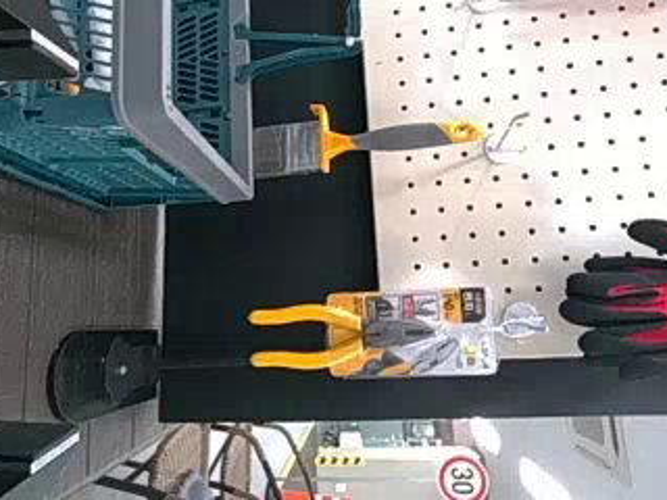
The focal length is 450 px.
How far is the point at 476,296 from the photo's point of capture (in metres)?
0.394

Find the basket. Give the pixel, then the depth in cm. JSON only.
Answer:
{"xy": [174, 115], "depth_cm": 23.4}

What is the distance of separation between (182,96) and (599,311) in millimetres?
411

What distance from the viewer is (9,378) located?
317 millimetres

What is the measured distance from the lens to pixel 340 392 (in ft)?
1.671

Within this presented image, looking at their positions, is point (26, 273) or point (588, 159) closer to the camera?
point (26, 273)

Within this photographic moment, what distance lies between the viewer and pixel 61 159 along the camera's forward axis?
32.3 cm

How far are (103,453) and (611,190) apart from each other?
57.9 centimetres

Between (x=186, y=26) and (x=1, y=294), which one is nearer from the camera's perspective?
(x=1, y=294)

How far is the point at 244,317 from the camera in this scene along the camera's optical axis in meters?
0.527

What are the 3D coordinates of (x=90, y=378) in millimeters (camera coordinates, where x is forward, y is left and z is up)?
(395, 221, -117)

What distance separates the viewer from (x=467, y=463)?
117.95 inches

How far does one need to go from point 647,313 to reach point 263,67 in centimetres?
36.9

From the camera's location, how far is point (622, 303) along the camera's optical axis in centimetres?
35.5

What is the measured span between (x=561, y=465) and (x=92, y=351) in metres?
3.256

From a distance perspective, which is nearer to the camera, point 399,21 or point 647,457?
point 399,21

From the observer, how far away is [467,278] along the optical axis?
47.6 centimetres

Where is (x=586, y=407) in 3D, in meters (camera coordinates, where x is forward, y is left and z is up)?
(0.487, -0.261, -0.163)
